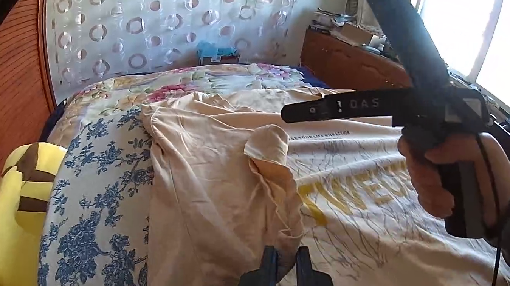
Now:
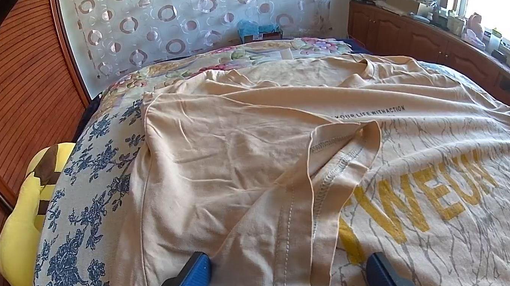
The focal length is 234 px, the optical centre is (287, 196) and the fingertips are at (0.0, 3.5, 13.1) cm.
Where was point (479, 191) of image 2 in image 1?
[404, 188]
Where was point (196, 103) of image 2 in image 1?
[191, 120]
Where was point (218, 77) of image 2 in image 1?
[204, 99]
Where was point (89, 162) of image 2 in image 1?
[92, 158]
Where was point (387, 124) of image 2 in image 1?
[336, 143]
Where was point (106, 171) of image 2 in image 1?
[114, 166]
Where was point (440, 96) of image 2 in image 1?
[378, 123]
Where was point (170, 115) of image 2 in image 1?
[172, 127]
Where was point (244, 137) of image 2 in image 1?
[232, 151]
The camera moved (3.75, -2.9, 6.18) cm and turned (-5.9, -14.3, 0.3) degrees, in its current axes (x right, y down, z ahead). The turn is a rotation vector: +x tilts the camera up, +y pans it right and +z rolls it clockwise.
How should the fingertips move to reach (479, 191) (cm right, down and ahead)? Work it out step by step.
Match in image 1: (404, 188)
Lens distortion: noticeable, but triangulation still works here
With the camera's turn undone = (404, 188) rotated by (5.9, 14.3, -0.3) degrees = (491, 159)
Disparity in y = 159 - 191 = -32 px
Pixels from centre = 159 - 196 = -37 px
Depth = (focal length * move down - pixels from centre * move ahead) / disparity = (234 * (-2.9) - (-37) * 6.18) / (-32) = (-678.6 - (-228.66)) / (-32) = -449.94 / (-32) = 14.1 cm
Right of the camera ~ 15.4 cm
Down from the camera ~ -0.4 cm
From the fingertips = (right, down, depth) - fingertips = (15.4, -0.4, 14.1) - (0.0, 3.5, 13.1) = (15.4, -3.9, 1.0) cm
If I closed now, would that point be between the fingertips? no
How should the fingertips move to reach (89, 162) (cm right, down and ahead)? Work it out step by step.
Match in image 1: (92, 158)
Lens distortion: too large to triangulate
Depth ~ 17.3 cm
Right of the camera ~ -20.4 cm
Down from the camera ~ -3.5 cm
From the fingertips = (right, down, depth) - fingertips = (-20.4, -3.5, 17.3) - (0.0, 3.5, 13.1) = (-20.4, -7.0, 4.2) cm
If I closed now, would that point be between the fingertips? no
